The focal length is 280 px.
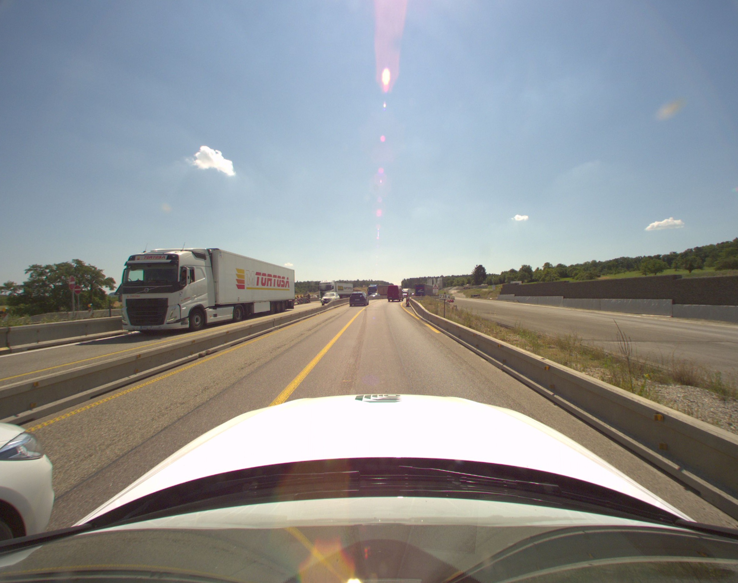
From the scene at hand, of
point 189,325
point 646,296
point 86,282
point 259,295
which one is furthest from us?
point 86,282

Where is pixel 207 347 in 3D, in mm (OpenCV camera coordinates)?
(-4367, 1489, 7229)

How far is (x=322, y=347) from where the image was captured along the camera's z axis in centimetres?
761

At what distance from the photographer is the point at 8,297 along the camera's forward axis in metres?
47.0

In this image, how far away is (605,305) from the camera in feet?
144

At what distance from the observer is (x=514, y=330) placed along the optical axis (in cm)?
1549

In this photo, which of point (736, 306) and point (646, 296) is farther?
point (646, 296)

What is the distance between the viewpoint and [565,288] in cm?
5378

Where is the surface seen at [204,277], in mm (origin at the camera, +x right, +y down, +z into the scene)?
(-8244, -565, 13374)

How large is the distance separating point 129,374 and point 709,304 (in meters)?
47.6

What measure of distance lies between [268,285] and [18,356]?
13.3 metres

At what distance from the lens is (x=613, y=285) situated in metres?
42.5

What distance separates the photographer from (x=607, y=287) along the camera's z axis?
143 feet

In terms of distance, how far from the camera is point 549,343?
1247 cm

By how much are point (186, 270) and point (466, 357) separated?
12.2 m

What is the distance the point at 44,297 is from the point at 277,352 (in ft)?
233

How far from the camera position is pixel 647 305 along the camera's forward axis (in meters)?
36.9

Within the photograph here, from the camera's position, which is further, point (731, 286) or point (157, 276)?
point (731, 286)

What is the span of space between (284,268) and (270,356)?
63.4 feet

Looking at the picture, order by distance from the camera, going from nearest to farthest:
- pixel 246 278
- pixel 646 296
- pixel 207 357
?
1. pixel 207 357
2. pixel 246 278
3. pixel 646 296

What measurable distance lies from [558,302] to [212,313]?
61.6 metres

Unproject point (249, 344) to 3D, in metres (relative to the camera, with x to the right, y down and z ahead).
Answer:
(-3.85, 1.66, 8.53)

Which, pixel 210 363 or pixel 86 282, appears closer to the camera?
pixel 210 363
